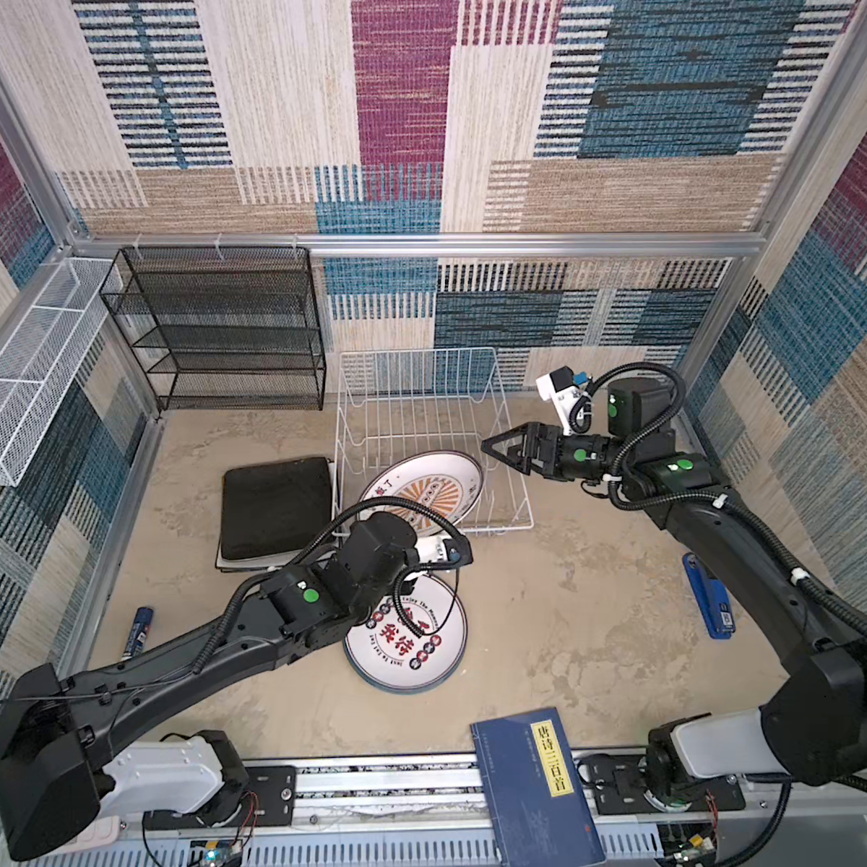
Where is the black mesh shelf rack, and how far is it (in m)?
(213, 328), 1.114 m
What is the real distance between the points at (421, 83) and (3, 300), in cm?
68.3
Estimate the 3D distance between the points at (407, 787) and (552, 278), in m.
0.89
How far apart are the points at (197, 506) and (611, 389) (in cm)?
79.0
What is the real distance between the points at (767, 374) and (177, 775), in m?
1.08
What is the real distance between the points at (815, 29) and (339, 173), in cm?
68.6
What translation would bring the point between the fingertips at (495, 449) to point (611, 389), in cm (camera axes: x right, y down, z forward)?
10.8, -6.9, -13.7
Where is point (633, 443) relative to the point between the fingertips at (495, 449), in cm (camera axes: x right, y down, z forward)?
12.2, -0.6, -16.6
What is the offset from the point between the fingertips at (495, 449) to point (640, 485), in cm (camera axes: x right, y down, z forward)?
11.9, 4.0, -18.7
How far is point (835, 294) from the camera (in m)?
0.82
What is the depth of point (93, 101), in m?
0.79
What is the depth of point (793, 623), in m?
0.45
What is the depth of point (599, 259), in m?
1.02
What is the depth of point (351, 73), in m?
0.76
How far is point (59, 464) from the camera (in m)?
0.92
